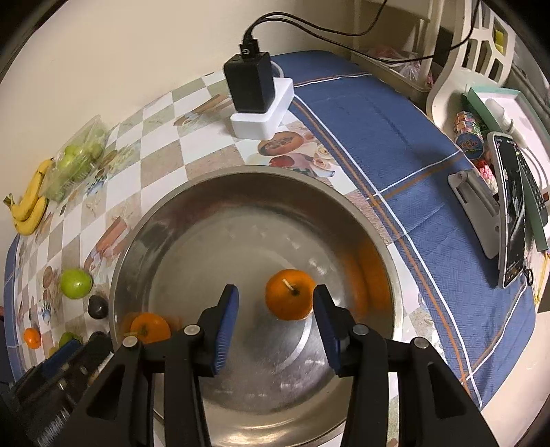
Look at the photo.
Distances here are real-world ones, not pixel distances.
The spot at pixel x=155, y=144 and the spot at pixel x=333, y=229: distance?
Roughly 268 mm in a straight line.
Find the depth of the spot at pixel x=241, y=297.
I'd estimate 164 mm.
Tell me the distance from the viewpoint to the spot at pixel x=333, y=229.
Maybe 161 mm.
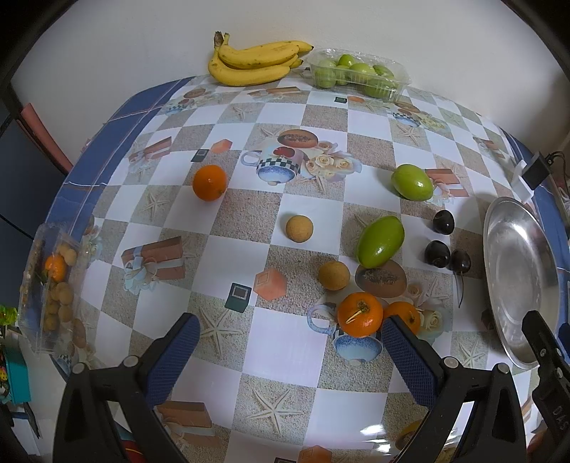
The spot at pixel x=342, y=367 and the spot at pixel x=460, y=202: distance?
Roughly 249 mm in a straight line.
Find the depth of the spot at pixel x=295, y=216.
I'd estimate 199 mm.
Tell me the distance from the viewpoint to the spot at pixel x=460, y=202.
Maybe 218 mm.
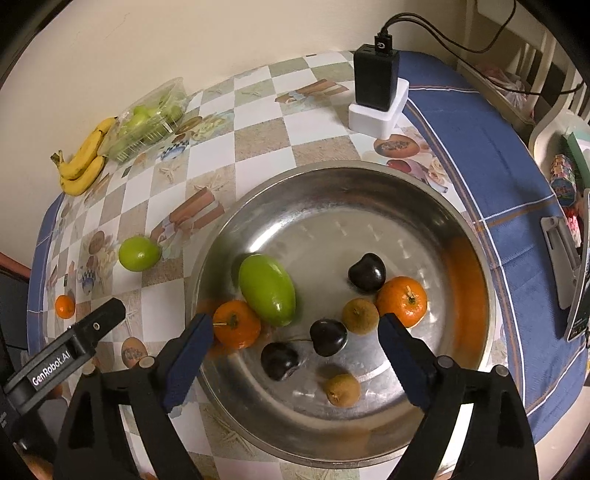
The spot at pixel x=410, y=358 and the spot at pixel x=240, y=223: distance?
Roughly 154 mm in a straight line.
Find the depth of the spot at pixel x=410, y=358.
I'd estimate 75 mm.
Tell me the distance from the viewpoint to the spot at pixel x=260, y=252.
Maybe 192 mm.
